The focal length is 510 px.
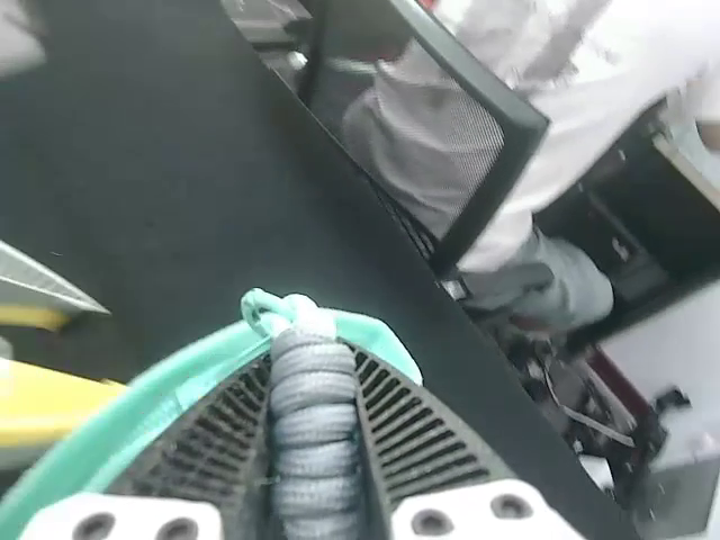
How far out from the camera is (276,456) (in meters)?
0.10

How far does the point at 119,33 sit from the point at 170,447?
0.54 m

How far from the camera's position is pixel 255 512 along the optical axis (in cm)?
8.9

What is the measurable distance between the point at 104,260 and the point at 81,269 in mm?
17

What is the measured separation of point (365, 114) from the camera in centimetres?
68.1

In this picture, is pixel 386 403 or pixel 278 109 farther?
pixel 278 109

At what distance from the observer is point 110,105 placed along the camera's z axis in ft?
1.50

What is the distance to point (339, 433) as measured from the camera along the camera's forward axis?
101mm

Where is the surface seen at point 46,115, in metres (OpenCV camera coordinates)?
(-0.250, -0.121, 0.418)

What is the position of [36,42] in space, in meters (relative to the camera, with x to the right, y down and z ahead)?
(-0.282, -0.197, 0.455)

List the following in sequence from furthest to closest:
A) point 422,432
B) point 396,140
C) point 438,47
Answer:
point 396,140
point 438,47
point 422,432

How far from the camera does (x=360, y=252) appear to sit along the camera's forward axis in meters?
0.50

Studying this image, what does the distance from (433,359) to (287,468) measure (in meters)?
0.39

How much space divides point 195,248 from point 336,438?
1.120 feet

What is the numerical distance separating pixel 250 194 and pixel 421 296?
0.639 feet

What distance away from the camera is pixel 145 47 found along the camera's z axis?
518 mm

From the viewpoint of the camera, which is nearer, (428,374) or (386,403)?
(386,403)

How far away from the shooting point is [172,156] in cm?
45.8

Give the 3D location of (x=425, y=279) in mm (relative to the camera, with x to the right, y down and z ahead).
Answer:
(75, 17, 528)

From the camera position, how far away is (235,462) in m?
0.09

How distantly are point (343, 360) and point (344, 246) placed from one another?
0.39m

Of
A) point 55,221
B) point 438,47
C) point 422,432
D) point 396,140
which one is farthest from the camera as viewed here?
point 396,140
